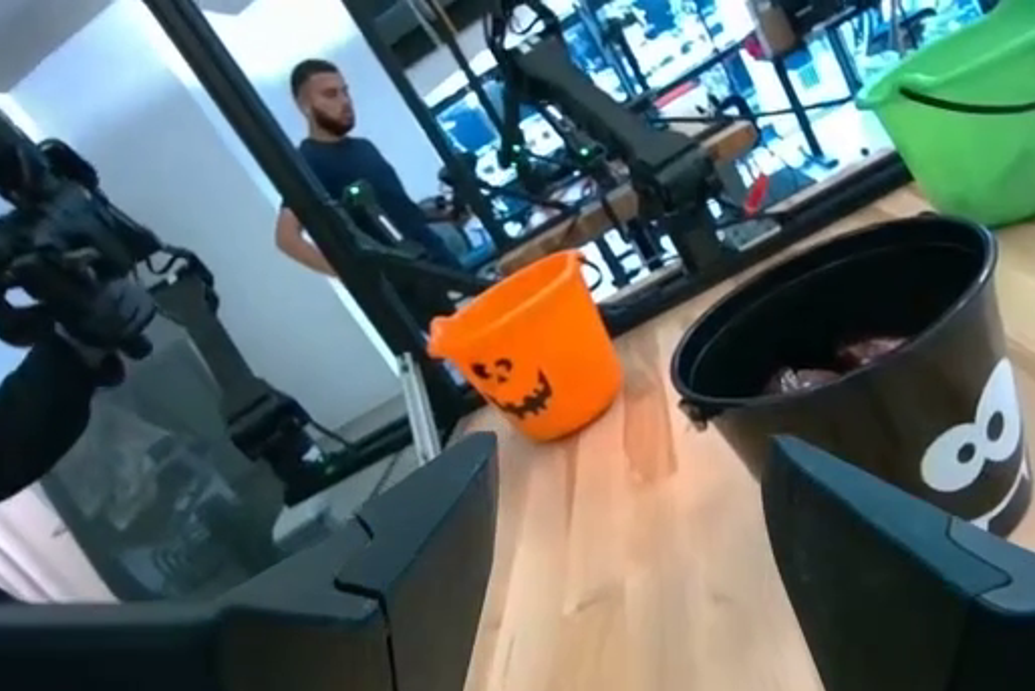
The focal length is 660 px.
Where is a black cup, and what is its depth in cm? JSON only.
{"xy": [917, 416], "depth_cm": 23.7}
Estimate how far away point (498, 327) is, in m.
0.54
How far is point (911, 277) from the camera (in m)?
0.32
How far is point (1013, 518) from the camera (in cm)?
26.5
